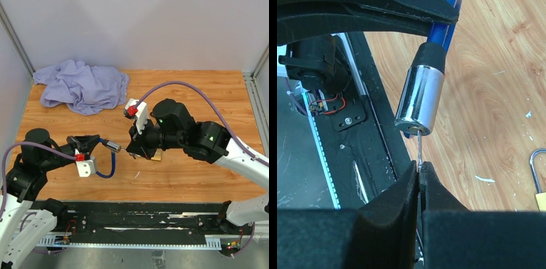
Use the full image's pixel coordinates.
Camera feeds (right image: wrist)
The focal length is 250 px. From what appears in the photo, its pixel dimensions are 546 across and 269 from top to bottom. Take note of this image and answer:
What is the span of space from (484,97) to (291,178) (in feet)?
1.332

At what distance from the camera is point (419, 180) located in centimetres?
11.6

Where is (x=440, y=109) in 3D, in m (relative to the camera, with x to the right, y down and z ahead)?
(0.054, -0.046, 0.468)

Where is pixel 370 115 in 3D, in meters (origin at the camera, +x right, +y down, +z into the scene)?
(-0.078, -0.036, 0.500)

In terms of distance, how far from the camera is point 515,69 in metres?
0.446

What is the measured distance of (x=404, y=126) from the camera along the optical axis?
151 millimetres

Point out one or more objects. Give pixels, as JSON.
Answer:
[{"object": "key", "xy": [419, 149]}]

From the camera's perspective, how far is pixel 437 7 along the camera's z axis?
173 mm

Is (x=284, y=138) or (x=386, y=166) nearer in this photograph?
(x=386, y=166)

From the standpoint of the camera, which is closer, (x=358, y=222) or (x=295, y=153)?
(x=358, y=222)

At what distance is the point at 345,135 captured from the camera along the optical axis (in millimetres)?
502

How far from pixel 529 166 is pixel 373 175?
28.1 centimetres

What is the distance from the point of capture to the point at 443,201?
0.284 ft

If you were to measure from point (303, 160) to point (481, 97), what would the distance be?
36.8cm

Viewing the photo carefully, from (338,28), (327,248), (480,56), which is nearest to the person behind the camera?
(327,248)

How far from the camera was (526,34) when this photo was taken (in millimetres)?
451

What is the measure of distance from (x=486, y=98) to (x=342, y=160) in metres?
0.295

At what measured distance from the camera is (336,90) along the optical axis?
0.490 meters
